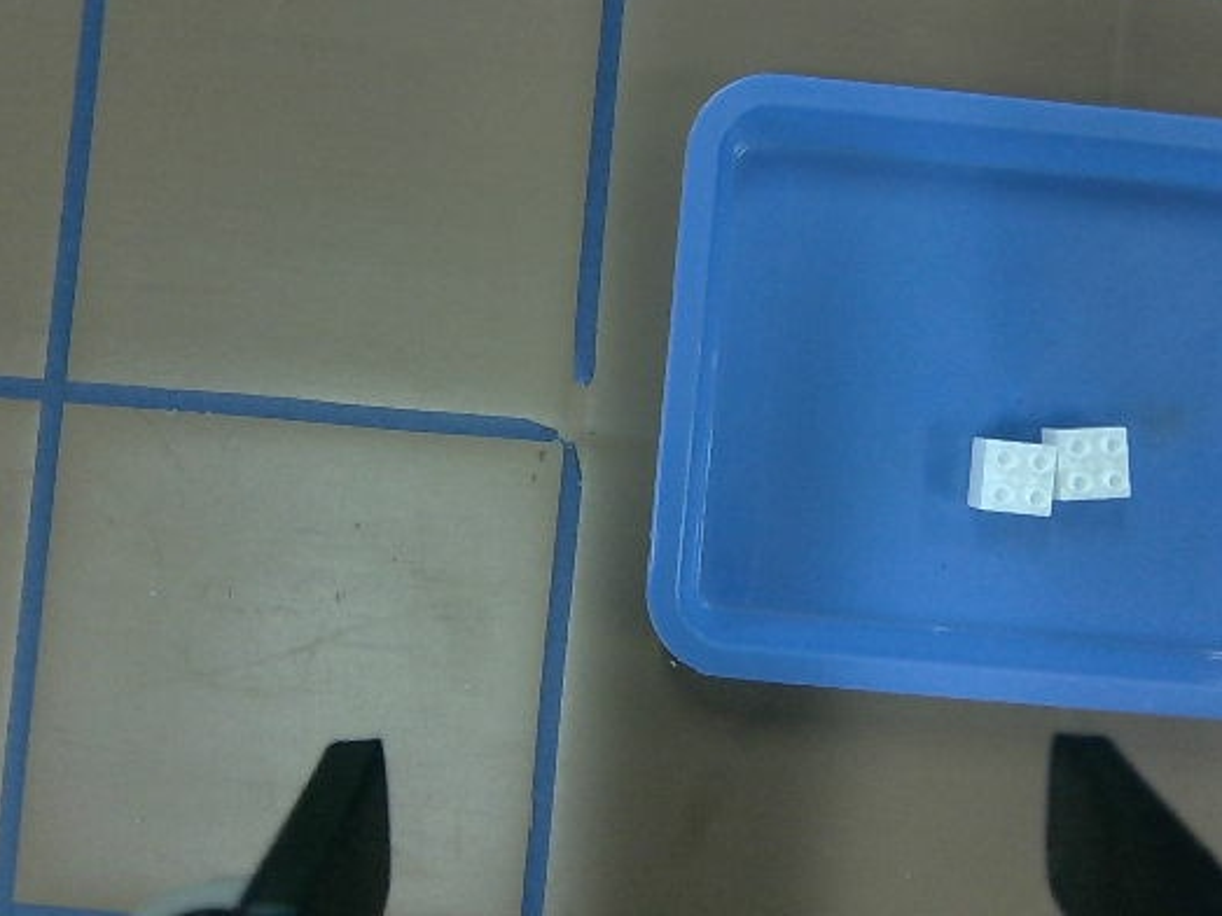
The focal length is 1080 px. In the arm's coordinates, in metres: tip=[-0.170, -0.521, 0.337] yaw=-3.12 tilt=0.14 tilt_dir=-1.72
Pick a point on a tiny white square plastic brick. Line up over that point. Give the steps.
Tiny white square plastic brick: at (1010, 470)
Spot straight below the gripper: (652, 512)
Error right in the image ~ 0.162 m
Error up in the image ~ 0.015 m
Image right, in the arm's axes = (cos(yaw), sin(yaw)) = (cos(-3.12), sin(-3.12)) = (-1.000, -0.022)
Image up, in the arm's axes = (-sin(yaw), cos(yaw)) = (0.022, -1.000)
Move = error right * image right + error up * image up = 0.162 * (-1.000, -0.022) + 0.015 * (0.022, -1.000) = (-0.162, -0.019) m
New position = tip + move = (-0.170, -0.521) + (-0.162, -0.019) = (-0.332, -0.540) m
Length of the move = sqrt((-0.162)**2 + (-0.019)**2) = 0.163 m
Lined up before the move (within 0.02 m)? 0.163 >= 0.02, so no
